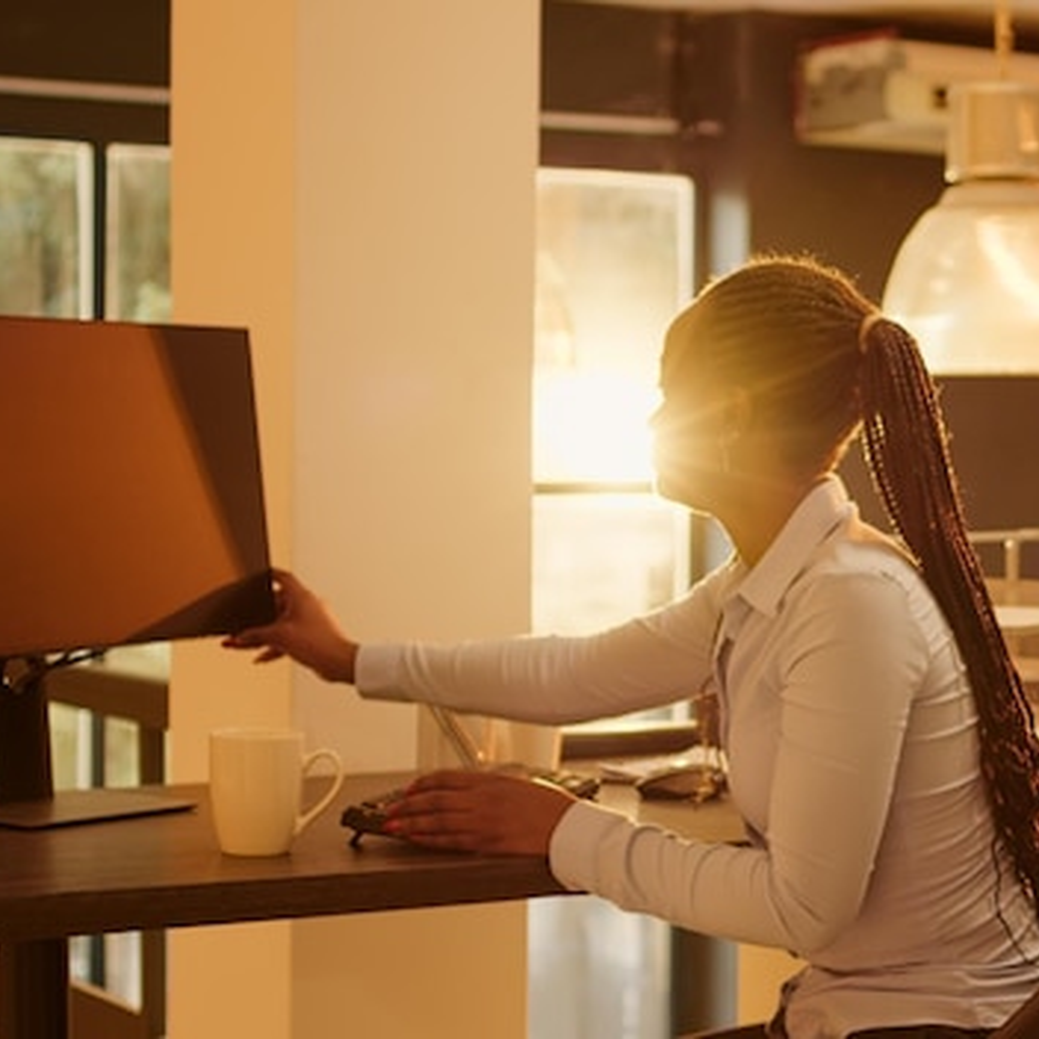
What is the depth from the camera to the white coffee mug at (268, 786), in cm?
216.2
